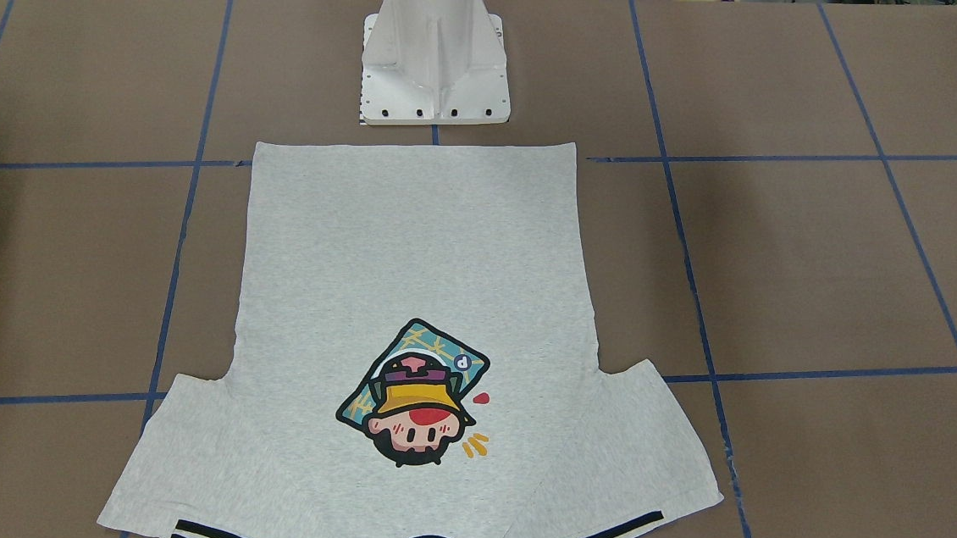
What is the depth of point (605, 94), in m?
1.08
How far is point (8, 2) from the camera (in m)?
1.10
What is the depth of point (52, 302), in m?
0.86
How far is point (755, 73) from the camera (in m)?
1.12
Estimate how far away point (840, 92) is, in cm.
111.5
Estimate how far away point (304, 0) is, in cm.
113.7
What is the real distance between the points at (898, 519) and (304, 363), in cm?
83.5
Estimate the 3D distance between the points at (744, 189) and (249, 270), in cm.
82.9
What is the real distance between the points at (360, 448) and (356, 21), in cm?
82.3
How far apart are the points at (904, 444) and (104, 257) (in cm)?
120.3
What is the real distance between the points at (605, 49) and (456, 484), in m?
0.86
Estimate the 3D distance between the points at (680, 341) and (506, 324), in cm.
26.3
